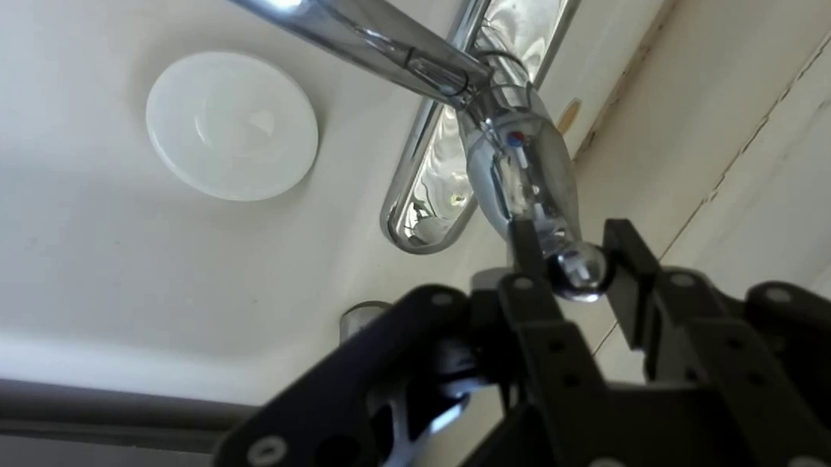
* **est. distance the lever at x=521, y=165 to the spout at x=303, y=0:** 104 mm
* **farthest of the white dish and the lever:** the white dish
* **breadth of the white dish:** 139 mm
